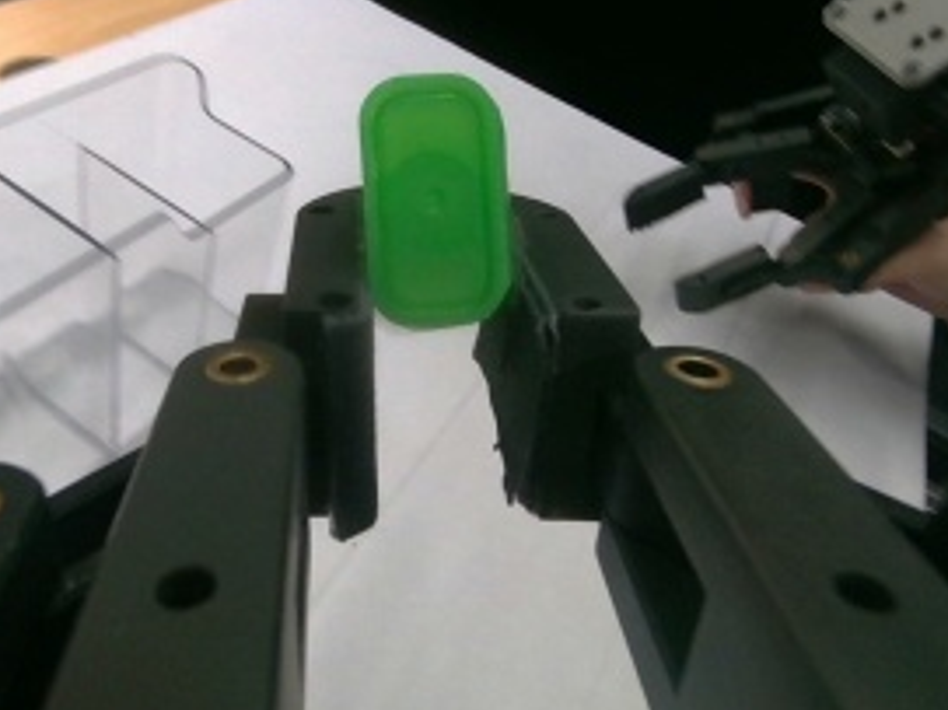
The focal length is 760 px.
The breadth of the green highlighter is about 1.7 centimetres.
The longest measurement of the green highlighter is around 3.0 centimetres.
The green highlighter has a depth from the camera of 9.2 centimetres.
